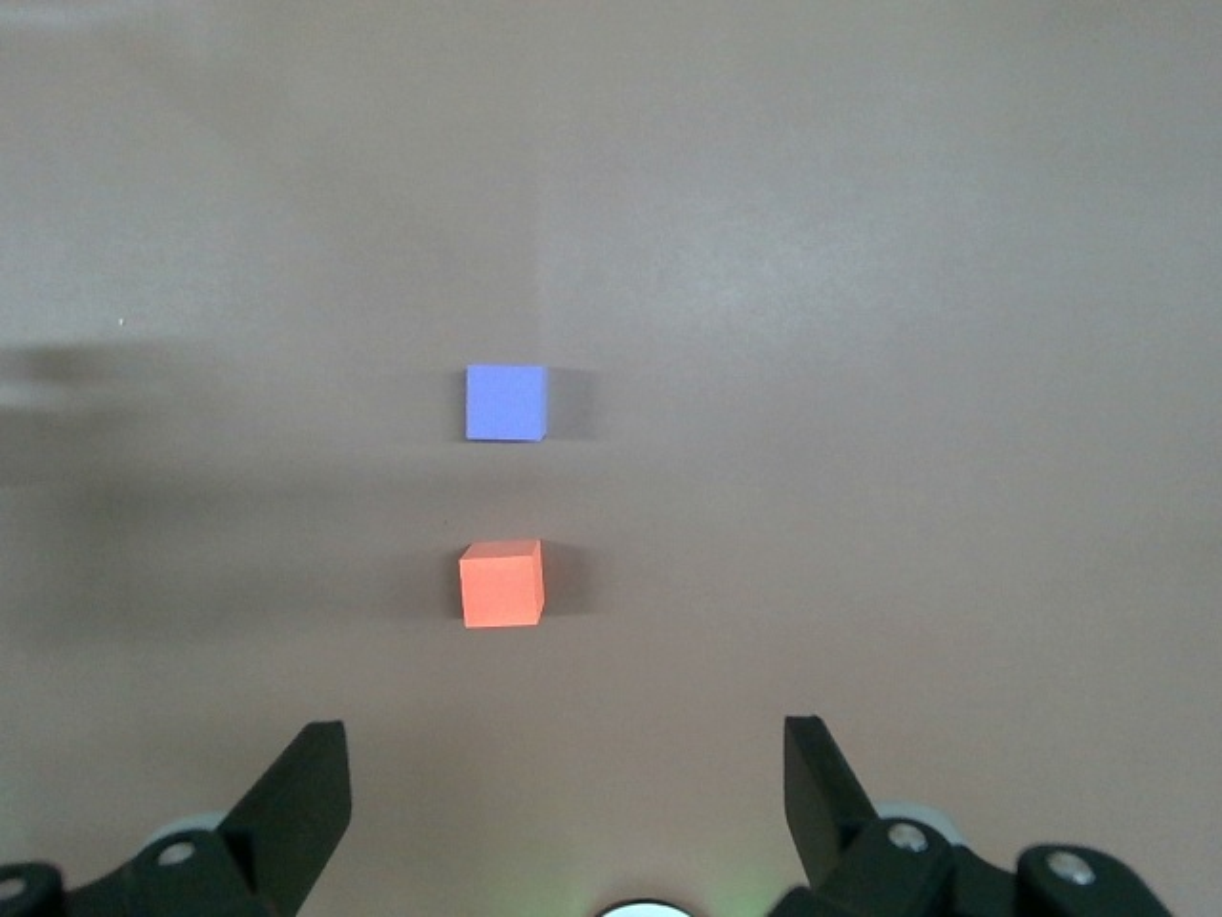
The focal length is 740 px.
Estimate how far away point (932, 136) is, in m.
0.62
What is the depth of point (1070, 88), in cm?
61.6
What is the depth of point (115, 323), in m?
0.65
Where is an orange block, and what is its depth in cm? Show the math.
Position in the image: (503, 572)
Endpoints: (500, 541), (504, 625)
Apparent span = sqrt((504 - 500)^2 + (625 - 541)^2) = 84 px
Physical span: about 7.3 cm
Depth = focal length * physical span / apparent span = 740 * 7.3 / 84 = 64.3 cm
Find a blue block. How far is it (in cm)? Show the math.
Position in the image: (506, 396)
Endpoints: (466, 403), (547, 403)
Apparent span = 547 - 466 = 81 px
Physical span: about 6.5 cm
Depth = focal length * physical span / apparent span = 740 * 6.5 / 81 = 59.4 cm
